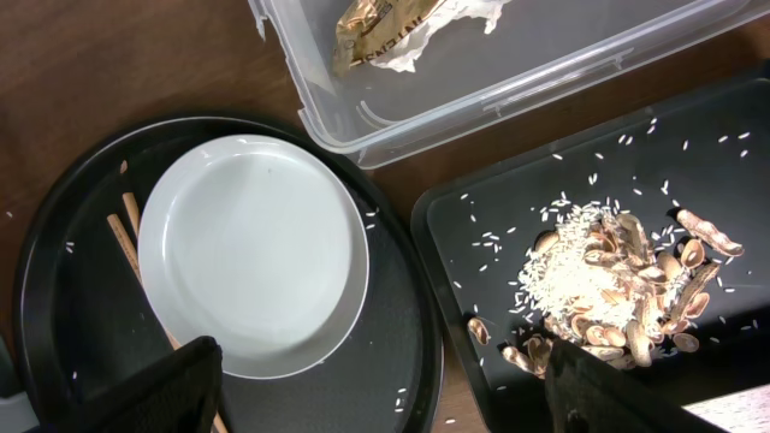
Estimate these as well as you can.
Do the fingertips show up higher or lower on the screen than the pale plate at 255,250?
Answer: The fingertips are lower in the picture.
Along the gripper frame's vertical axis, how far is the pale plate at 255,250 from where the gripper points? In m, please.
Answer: The gripper should go 0.084 meters down.
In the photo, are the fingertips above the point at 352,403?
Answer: Yes.
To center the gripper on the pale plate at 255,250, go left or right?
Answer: My answer: left.
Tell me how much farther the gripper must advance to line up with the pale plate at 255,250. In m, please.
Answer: The pale plate at 255,250: 0.200 meters.
